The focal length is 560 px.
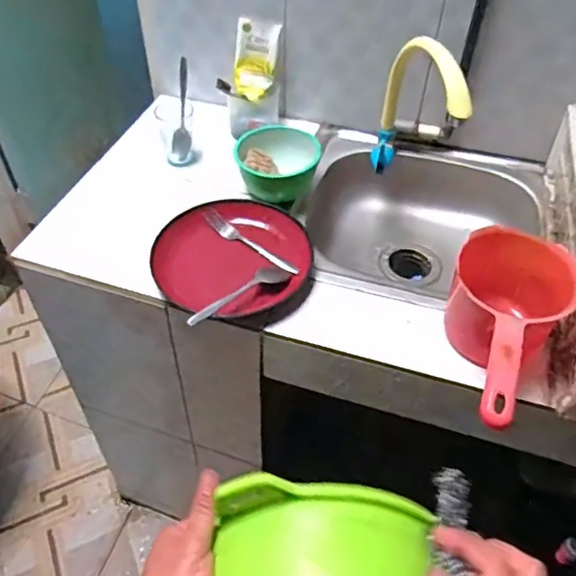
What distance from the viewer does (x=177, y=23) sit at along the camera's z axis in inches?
37.54

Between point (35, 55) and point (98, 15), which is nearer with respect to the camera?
point (35, 55)

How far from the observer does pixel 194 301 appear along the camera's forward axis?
0.781m

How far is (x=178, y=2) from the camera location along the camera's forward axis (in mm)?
931

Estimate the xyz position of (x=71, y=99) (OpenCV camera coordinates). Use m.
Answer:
(-0.700, -0.609, 1.732)

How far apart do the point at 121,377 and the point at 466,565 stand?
0.736 metres

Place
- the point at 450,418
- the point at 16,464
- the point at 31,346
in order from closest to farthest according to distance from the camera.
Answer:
the point at 450,418 → the point at 16,464 → the point at 31,346

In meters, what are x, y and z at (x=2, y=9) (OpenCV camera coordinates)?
(-0.780, -0.760, 1.436)

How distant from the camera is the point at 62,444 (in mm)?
1521

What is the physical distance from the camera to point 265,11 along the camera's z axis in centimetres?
89.6

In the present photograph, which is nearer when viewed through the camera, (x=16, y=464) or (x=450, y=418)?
(x=450, y=418)

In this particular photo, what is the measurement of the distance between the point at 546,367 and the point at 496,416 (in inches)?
8.03

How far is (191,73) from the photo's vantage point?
1006mm

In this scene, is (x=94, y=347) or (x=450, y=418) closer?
(x=450, y=418)

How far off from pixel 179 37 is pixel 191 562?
86.6cm

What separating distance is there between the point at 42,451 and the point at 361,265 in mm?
1048

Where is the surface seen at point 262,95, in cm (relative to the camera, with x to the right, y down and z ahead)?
(-4.7, -34.7, 97.8)

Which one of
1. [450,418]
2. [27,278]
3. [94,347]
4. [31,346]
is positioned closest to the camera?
[450,418]

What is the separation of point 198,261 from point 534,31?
60.1 centimetres

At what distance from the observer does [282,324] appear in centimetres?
74.1

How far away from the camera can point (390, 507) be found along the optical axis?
416 mm

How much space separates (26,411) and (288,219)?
3.660ft

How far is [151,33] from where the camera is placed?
99.5 centimetres
